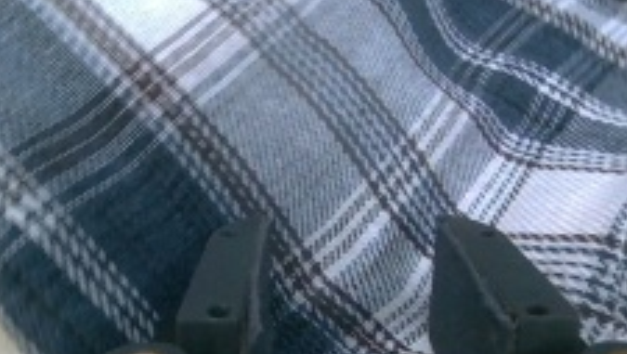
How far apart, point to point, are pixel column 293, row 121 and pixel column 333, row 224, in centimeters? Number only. 3.2
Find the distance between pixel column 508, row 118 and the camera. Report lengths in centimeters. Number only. 16.5
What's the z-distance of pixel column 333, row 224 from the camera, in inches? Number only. 4.5
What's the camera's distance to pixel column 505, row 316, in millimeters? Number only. 73
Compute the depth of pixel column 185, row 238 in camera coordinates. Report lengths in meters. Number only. 0.099
